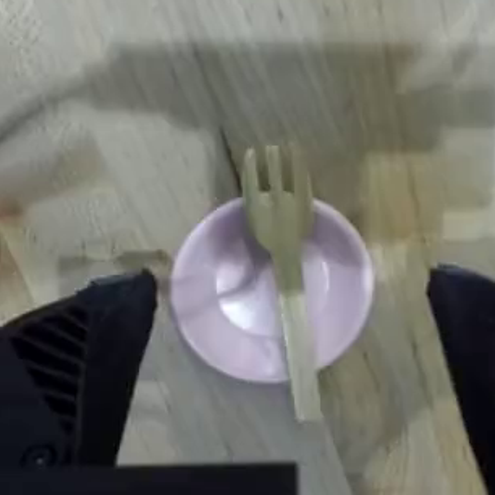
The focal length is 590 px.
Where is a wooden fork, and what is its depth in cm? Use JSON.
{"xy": [279, 199], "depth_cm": 21.5}
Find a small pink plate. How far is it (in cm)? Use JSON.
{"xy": [222, 279], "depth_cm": 23.3}
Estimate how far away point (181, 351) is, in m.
0.246
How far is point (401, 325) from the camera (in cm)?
25.6
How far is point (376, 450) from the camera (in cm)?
27.3
